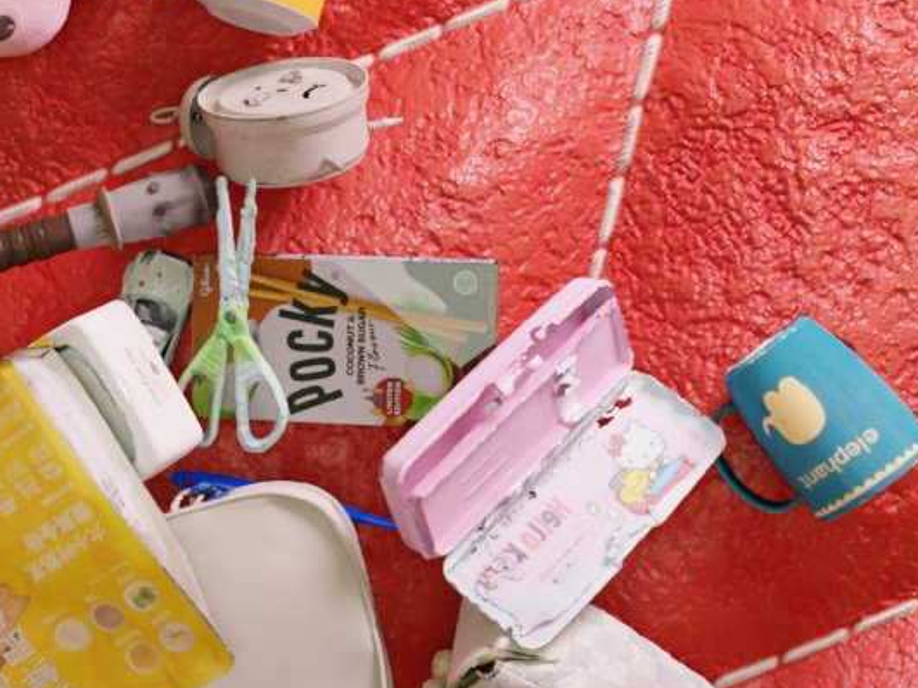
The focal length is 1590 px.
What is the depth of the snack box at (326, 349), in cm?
97.9
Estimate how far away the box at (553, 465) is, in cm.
93.6
